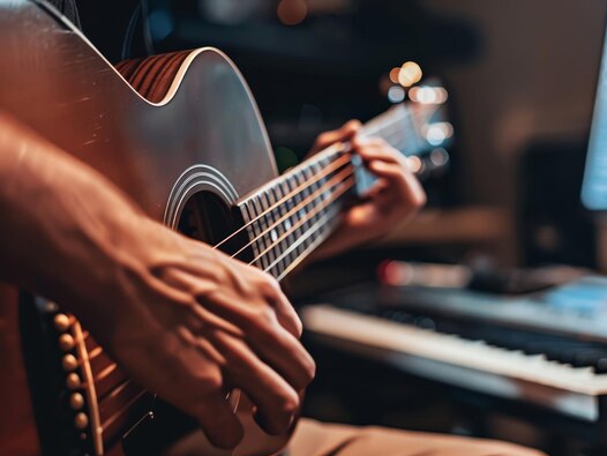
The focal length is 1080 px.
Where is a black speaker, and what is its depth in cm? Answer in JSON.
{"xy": [554, 207], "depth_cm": 239.7}
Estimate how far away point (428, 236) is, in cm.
255.6
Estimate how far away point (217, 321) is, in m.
1.127
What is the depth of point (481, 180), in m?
2.796
